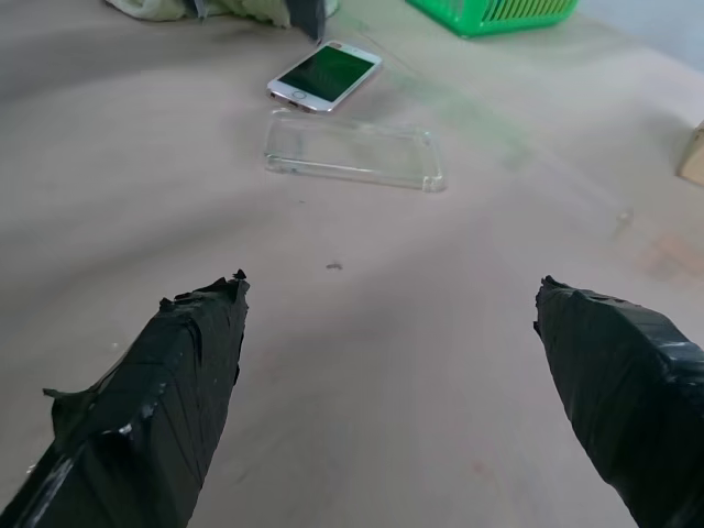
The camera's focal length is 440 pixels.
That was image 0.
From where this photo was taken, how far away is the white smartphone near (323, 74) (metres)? It's 0.348 m away.
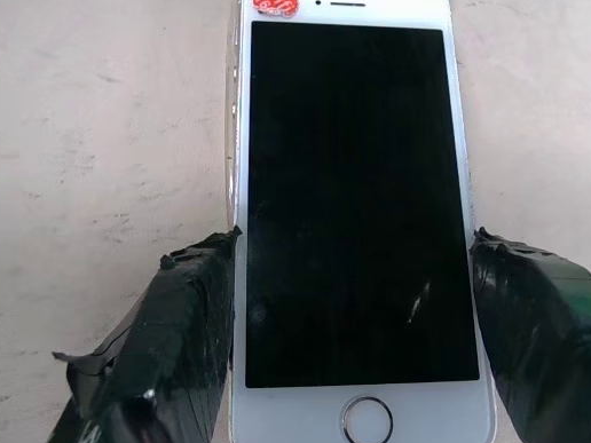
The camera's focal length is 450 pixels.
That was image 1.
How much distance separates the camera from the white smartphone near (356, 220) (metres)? Roughly 0.101 m from the viewpoint.
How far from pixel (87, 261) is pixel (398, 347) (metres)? Somewhere around 0.072 m.
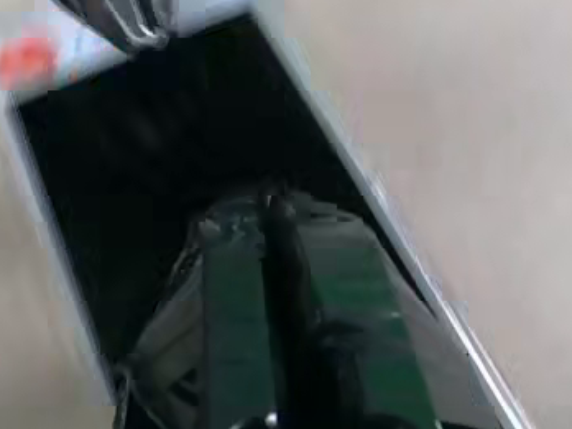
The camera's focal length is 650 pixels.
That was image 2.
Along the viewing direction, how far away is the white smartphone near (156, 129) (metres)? About 0.111 m from the camera.
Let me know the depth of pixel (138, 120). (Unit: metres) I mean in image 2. Pixel (138, 120) sits about 0.111 m away.
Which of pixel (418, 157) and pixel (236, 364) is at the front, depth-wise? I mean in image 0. Pixel (236, 364) is closer.
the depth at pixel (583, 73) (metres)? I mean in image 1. 0.132 m.
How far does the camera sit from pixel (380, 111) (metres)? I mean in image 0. I'd estimate 0.332 m.
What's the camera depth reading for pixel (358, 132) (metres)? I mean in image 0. 0.307 m or so.
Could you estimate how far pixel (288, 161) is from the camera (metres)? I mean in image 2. It's roughly 0.113 m from the lens.
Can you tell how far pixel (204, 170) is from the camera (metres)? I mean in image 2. About 0.110 m.
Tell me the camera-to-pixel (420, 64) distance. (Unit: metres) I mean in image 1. It's 0.113 m away.
